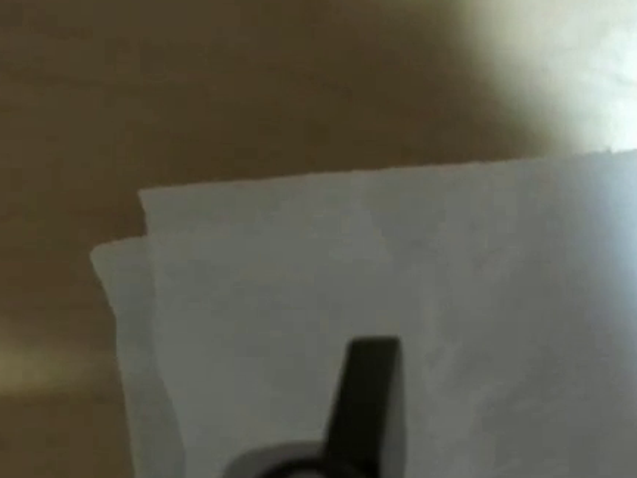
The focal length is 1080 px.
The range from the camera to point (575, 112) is 0.27 meters.
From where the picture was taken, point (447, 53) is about 0.27 meters away.
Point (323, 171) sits 0.27 meters from the camera.
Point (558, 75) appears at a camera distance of 0.27 meters.
